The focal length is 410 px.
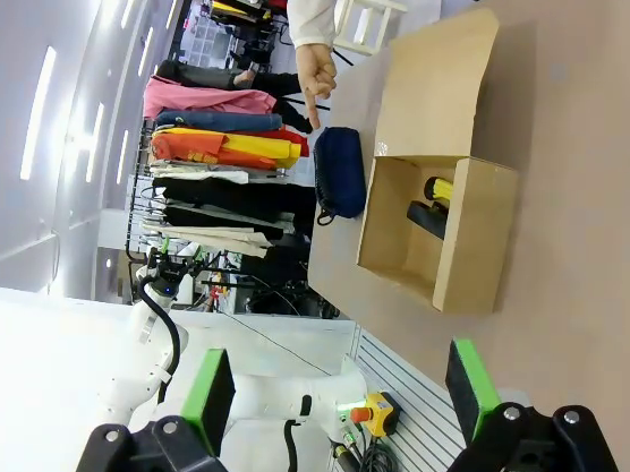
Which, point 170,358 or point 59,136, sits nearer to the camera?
point 170,358

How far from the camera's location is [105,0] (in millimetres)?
3527

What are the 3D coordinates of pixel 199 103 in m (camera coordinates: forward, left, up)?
(1.977, 0.591, 0.674)

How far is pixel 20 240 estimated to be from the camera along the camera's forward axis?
2.770 m

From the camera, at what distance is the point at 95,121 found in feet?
14.862

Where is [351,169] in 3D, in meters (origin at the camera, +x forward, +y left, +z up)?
(0.853, -0.077, 0.140)

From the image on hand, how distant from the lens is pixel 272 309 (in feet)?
10.757

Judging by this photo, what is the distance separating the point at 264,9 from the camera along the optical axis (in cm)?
415.5

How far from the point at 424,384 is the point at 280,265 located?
2.097m

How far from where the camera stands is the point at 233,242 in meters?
2.055

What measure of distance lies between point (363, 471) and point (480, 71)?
3.022 ft

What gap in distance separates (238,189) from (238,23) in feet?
12.026

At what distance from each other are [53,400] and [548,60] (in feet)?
7.143

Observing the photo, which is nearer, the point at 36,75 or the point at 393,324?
the point at 393,324

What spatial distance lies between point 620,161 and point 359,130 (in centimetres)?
64.8

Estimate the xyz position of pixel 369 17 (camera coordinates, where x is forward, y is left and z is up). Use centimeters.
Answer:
(242.7, -34.8, 143.6)

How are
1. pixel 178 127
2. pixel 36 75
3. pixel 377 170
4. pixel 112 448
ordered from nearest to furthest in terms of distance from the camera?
pixel 112 448, pixel 377 170, pixel 178 127, pixel 36 75

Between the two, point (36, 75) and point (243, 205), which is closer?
point (243, 205)

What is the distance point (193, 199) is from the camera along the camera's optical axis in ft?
6.694

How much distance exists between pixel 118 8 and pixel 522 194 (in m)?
5.280

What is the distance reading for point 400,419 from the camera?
0.856 m

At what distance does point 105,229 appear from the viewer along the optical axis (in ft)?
18.736

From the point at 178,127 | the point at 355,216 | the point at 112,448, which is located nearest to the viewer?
the point at 112,448
